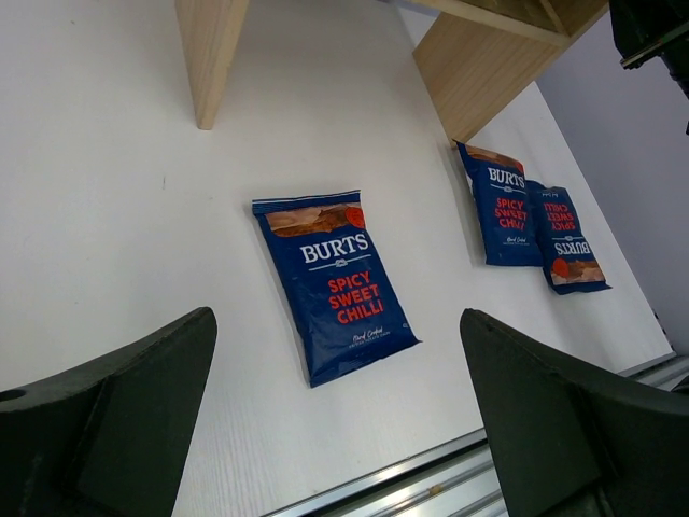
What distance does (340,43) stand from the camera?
63.5 cm

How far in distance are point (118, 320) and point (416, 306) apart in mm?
309

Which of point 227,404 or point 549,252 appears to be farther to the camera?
point 549,252

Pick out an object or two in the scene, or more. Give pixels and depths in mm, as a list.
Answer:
- worktop [130, 215]: 388 mm

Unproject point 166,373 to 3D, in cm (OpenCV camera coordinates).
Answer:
(-4.5, 2.8, 10.6)

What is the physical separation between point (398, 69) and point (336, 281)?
0.422m

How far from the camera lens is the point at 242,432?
0.357 m

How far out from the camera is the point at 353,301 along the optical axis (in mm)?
435

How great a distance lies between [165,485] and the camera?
0.105 m

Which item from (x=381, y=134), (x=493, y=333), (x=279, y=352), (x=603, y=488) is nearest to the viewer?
(x=603, y=488)

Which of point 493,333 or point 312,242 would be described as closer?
point 493,333

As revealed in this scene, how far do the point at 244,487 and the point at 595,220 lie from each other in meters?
0.738

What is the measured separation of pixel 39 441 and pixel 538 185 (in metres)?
0.743

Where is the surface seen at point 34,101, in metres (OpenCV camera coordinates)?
(-0.292, -0.151, 0.390)

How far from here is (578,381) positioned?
3.18 inches

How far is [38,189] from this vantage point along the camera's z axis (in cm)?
36.1

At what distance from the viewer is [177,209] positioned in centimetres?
41.1

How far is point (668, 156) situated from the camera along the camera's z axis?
0.754 meters
